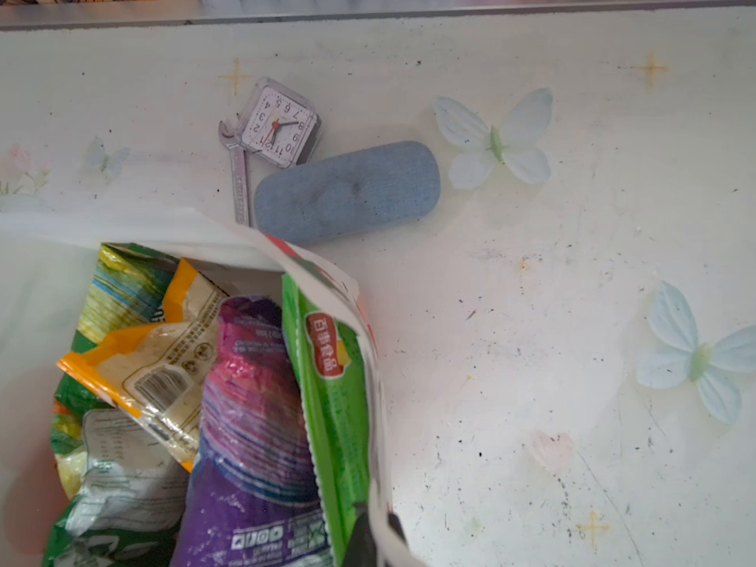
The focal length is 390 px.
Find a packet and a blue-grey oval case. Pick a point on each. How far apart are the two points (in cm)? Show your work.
Packet: at (323, 345), depth: about 12.5 cm
Blue-grey oval case: at (373, 188), depth: about 31.8 cm
Gap in the image plane: about 10.6 cm
Depth gap = 31.8 - 12.5 = 19.3 cm
Straight-line distance = sqrt(gap in the image plane^2 + depth gap^2) = sqrt(10.6^2 + 19.3^2) = 22.0 cm
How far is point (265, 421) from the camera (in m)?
0.125
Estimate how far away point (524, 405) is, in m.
0.331
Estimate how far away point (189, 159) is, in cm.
37.1
